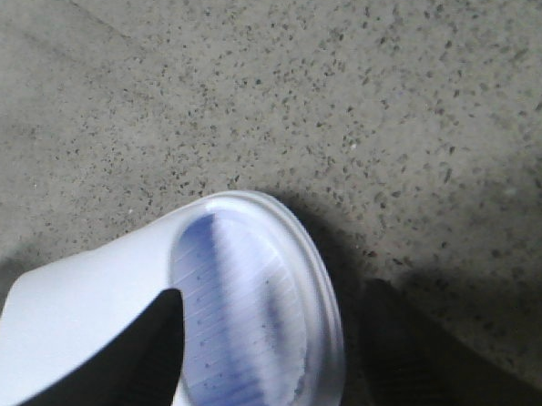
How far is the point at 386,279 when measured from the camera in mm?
146

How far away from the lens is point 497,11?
14.7 cm

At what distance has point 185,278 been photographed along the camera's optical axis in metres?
0.16

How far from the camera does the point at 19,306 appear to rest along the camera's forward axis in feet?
0.57

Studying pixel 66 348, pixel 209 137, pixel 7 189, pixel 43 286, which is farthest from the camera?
pixel 7 189

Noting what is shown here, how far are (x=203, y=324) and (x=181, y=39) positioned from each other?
0.562ft

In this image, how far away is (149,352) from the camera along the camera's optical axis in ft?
0.28

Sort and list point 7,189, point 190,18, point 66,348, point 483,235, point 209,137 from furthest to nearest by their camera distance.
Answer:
point 7,189 → point 190,18 → point 209,137 → point 66,348 → point 483,235

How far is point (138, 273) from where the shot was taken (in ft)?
0.52

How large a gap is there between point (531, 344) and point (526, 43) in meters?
0.09

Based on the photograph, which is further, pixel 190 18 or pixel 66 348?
pixel 190 18

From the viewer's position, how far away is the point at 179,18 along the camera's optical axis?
0.27 meters

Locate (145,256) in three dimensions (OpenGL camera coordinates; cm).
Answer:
(-4.5, -1.9, -16.0)

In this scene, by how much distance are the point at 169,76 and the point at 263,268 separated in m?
0.15

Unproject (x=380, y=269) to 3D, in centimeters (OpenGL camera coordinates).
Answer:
(3.6, -2.2, -14.8)

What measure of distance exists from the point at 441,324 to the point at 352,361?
0.104 ft

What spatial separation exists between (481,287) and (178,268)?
9.7 cm

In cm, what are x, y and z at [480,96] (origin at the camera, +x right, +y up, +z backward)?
(6.7, 3.4, -14.3)

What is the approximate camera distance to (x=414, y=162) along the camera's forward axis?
5.93 inches

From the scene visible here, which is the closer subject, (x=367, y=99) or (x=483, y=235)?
(x=483, y=235)

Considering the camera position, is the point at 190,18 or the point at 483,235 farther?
the point at 190,18

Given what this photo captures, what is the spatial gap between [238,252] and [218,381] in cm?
4.5

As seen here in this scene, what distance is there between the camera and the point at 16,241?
319mm
